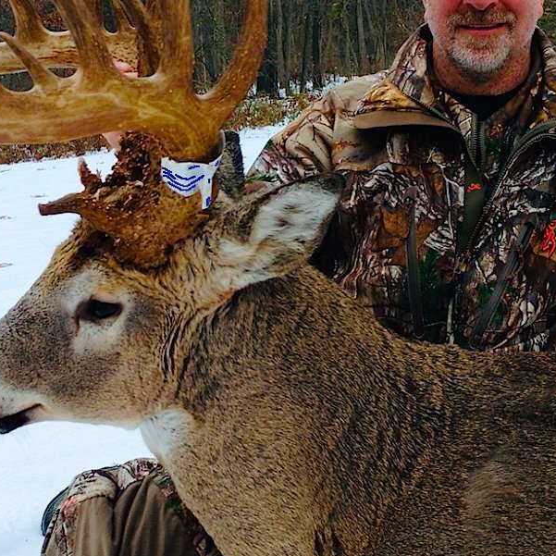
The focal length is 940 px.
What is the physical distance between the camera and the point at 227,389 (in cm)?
272

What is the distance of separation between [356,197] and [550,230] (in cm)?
75

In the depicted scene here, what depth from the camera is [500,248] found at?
3.54 m

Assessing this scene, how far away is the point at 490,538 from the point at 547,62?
81.4 inches

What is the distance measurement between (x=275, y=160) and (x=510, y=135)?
99 cm

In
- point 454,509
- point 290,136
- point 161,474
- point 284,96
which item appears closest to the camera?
point 454,509

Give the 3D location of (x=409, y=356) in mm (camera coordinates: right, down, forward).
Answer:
(389, 232, 2799)

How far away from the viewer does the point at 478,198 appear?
3.65 metres

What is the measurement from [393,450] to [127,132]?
3.80 feet

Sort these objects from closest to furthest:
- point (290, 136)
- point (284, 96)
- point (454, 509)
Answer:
point (454, 509) → point (290, 136) → point (284, 96)

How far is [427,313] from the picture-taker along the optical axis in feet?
12.0

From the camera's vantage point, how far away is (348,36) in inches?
1443

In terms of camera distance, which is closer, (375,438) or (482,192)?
(375,438)

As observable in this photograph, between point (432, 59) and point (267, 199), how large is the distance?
5.29 feet

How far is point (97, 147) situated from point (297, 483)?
1613cm

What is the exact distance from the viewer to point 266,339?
107 inches

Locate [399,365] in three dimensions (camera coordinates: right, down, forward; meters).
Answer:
(0.35, 0.26, 2.75)

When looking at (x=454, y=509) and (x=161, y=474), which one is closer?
(x=454, y=509)

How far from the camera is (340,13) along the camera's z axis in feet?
113

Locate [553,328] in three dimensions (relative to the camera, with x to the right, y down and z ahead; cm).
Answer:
(105, 19, 361)

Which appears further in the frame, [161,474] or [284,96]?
[284,96]

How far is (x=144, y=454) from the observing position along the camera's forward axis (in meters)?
4.40

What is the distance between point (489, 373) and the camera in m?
2.77
